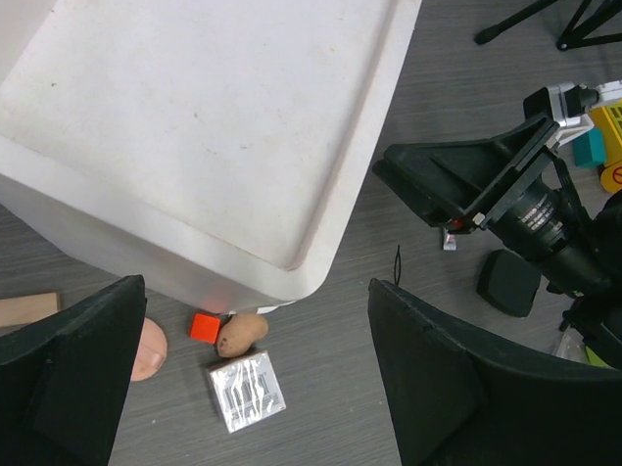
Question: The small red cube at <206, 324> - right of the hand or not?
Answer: no

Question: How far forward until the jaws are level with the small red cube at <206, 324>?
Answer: approx. 113 mm

